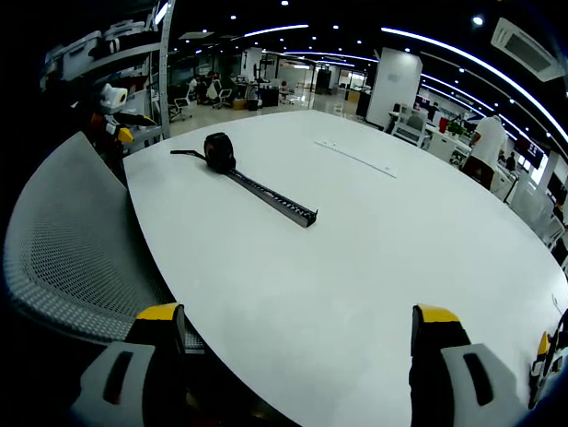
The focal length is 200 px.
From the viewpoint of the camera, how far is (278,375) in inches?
5.93

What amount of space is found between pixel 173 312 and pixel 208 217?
0.252 meters

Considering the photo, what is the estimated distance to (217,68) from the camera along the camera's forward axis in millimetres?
4977

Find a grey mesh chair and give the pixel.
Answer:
(65,238)

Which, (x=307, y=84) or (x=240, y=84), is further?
(x=307, y=84)

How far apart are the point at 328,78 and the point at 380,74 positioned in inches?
72.43

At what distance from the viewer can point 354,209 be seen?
0.377m

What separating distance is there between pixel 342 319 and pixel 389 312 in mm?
71

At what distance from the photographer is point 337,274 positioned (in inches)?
10.14

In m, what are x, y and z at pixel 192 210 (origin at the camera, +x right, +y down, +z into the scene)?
(-0.170, -0.006, 0.336)

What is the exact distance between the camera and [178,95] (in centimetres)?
381.2

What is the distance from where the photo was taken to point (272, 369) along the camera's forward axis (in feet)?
0.513

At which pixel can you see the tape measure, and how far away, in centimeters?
(219, 150), 41.5 centimeters

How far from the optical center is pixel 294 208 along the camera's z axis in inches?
13.42

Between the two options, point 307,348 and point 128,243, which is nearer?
point 307,348

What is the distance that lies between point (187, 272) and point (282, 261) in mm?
136

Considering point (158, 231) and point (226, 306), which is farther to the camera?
point (158, 231)

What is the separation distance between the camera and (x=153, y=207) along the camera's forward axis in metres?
0.333

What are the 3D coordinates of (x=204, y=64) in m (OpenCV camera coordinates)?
(-2.653, -4.886, 4.626)
